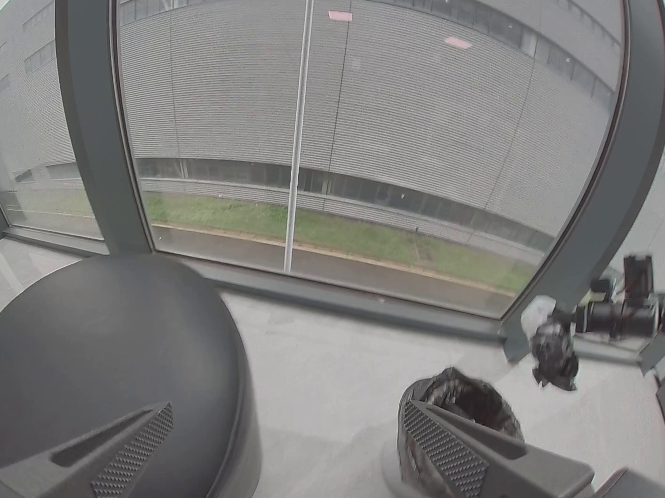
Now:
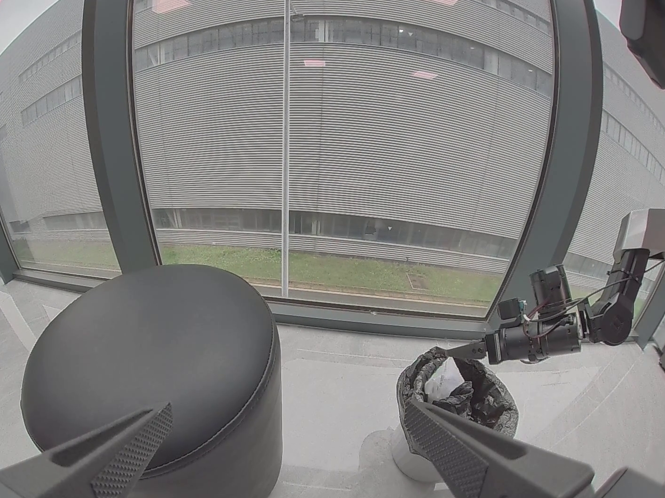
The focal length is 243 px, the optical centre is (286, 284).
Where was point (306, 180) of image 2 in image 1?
[320, 138]
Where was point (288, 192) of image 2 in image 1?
[300, 149]
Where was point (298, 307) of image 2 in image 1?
[299, 286]
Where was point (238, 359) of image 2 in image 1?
[188, 440]
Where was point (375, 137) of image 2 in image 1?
[412, 95]
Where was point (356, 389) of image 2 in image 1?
[353, 388]
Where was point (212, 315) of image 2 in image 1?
[161, 352]
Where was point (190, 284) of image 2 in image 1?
[142, 292]
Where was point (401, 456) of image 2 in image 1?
[391, 474]
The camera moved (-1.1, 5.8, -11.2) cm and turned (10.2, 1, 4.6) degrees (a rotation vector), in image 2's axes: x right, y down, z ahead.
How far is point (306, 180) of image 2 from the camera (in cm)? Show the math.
Same point in image 1: (320, 138)
Lens distortion: too large to triangulate
Depth ≈ 70.1 cm
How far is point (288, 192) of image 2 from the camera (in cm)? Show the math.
Same point in image 1: (300, 149)
Lens distortion: too large to triangulate
Depth ≈ 73.0 cm
